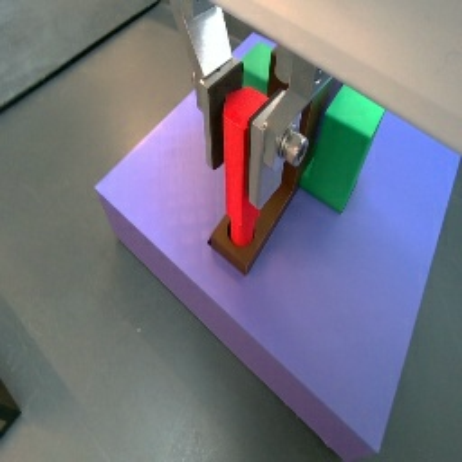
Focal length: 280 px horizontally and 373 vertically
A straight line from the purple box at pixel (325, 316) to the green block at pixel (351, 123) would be 4 in long.
